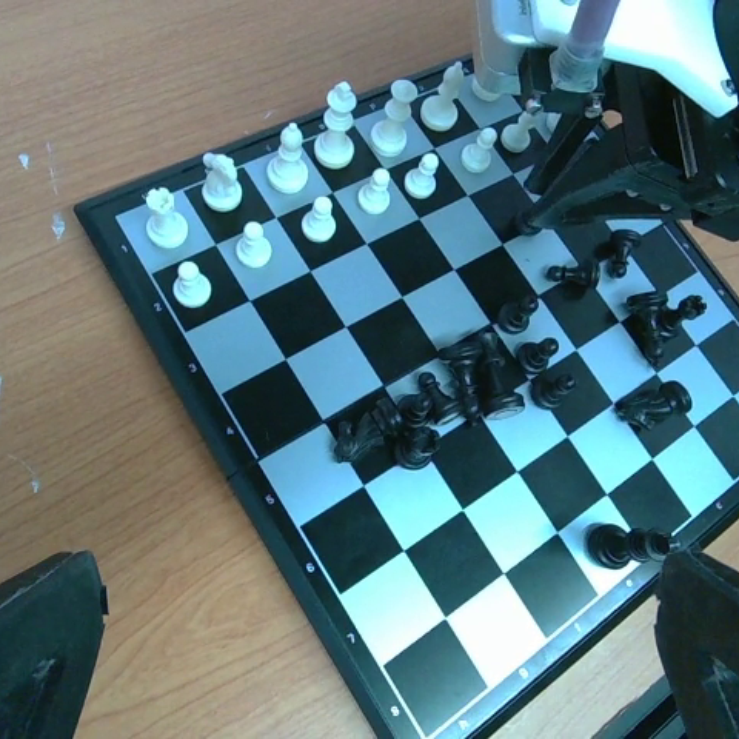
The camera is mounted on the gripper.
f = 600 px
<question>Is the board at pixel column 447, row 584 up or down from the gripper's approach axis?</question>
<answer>down</answer>
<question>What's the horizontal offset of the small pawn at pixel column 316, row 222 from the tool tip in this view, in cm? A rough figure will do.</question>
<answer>left by 3 cm</answer>
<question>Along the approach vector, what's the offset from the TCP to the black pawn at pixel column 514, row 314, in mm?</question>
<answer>199 mm</answer>
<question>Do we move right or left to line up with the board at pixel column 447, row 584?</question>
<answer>right</answer>
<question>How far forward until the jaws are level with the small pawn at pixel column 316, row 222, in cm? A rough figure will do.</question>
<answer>21 cm</answer>
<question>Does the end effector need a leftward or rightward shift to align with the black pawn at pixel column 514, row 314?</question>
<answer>right</answer>
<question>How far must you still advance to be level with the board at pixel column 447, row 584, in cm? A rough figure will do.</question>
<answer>12 cm</answer>
